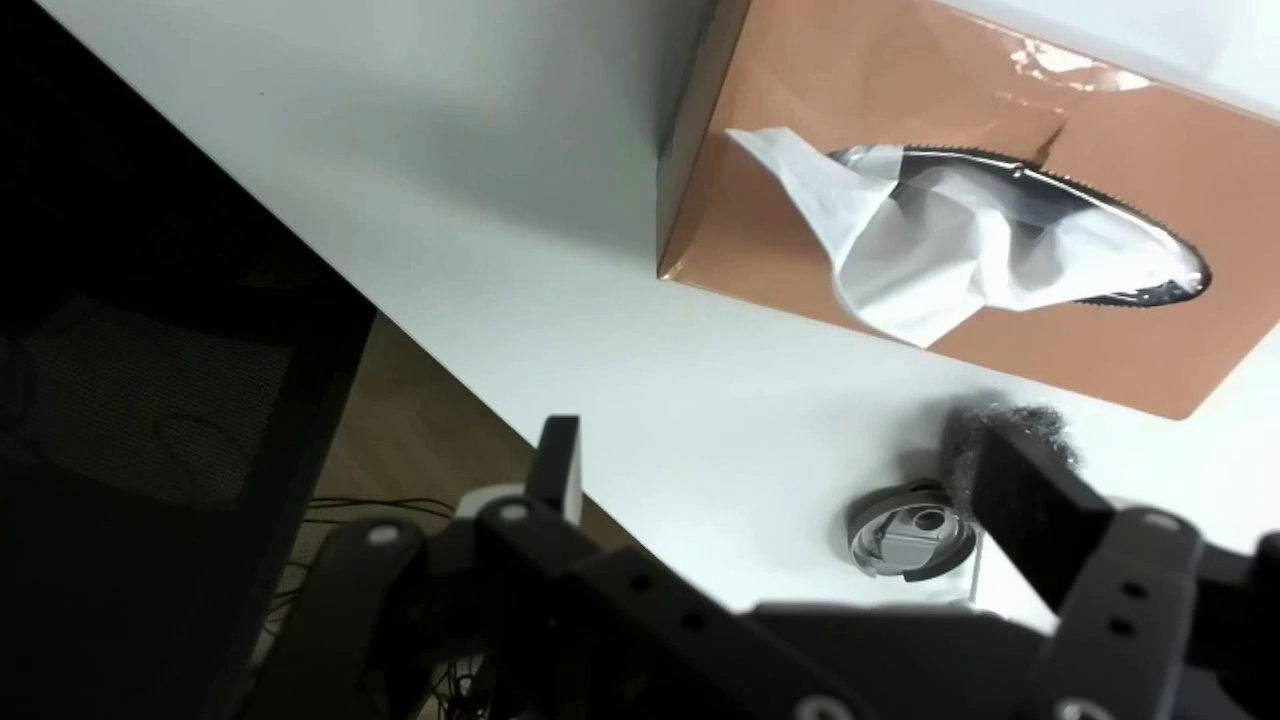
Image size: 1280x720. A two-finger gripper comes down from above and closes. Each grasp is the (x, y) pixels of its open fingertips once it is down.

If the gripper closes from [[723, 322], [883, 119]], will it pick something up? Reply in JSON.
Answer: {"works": false, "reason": "off_balance"}

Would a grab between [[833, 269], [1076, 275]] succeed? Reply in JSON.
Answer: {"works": false, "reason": "finger_hits_object"}

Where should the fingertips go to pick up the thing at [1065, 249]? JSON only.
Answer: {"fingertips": [[882, 361], [1042, 165]]}

